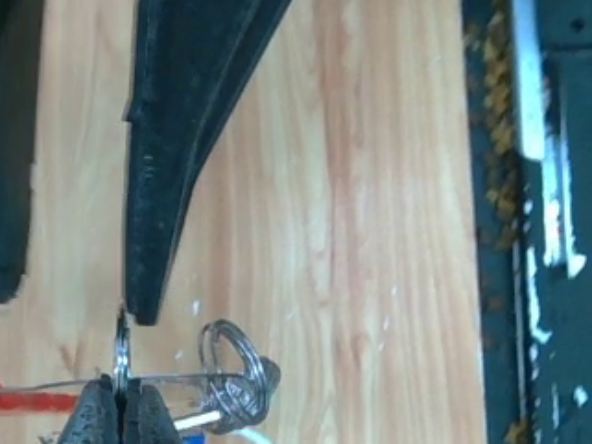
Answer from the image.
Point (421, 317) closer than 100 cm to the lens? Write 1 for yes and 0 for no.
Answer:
1
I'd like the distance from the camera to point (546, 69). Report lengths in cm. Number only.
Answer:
43.7
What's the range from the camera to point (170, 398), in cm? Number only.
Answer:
39.6
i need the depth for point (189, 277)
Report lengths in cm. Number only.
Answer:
40.9
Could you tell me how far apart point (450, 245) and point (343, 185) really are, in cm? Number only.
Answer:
6.0
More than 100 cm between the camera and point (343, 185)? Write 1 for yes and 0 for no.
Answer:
0
